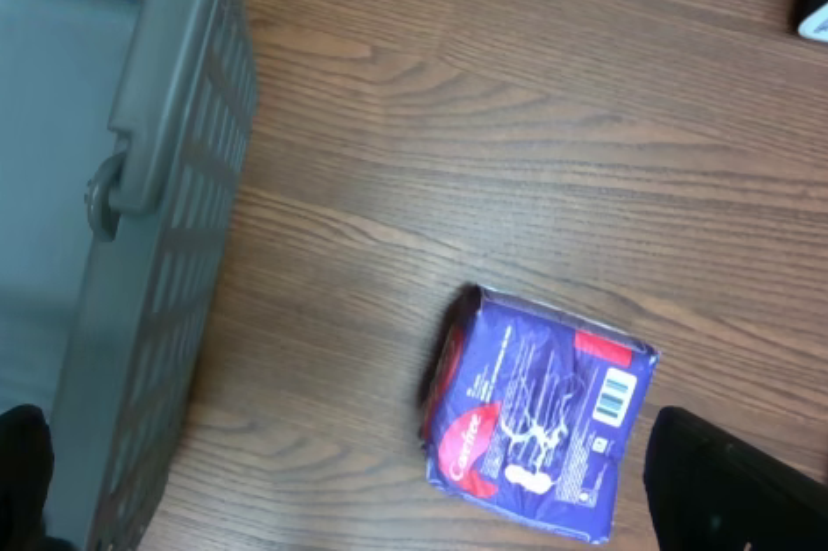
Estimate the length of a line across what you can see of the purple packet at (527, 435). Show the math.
True size: about 13.0 cm
Endpoints: (505, 516), (561, 313)
Apparent size = sqrt((561 - 505)^2 + (516 - 313)^2) = 211 px
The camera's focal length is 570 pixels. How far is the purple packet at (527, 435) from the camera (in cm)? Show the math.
Depth = focal length * true size / apparent size = 570 * 13.0 / 211 = 35.1 cm
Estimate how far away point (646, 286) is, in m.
0.404
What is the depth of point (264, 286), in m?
0.413
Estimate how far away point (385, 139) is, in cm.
41.4
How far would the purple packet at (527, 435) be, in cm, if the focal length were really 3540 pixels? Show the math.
Depth = focal length * true size / apparent size = 3540 * 13.0 / 211 = 218.1 cm
